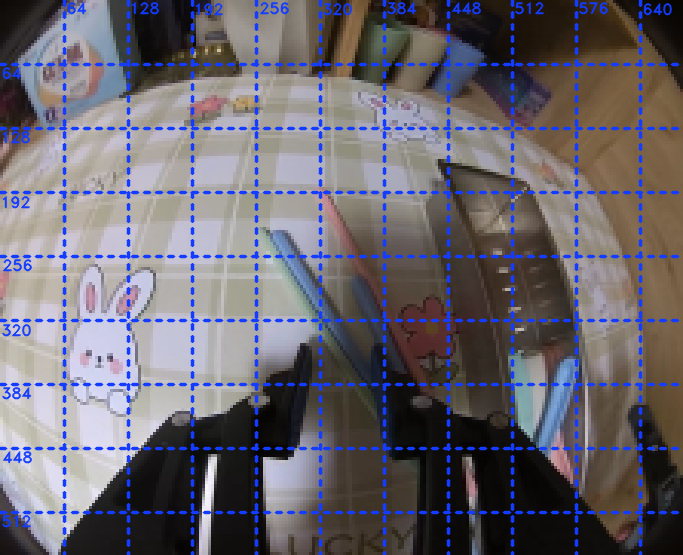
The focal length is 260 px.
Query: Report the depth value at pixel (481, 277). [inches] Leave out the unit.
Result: 4.8
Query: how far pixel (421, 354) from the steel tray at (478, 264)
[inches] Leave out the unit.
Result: 2.4
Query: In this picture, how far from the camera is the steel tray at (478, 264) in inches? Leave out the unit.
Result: 4.9
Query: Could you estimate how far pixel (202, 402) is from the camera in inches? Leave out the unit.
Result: 4.4
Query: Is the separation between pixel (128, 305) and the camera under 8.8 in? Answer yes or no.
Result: yes
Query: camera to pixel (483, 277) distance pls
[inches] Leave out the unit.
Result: 4.8
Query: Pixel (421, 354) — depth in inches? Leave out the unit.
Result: 5.6
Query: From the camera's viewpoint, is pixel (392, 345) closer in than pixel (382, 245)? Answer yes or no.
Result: yes
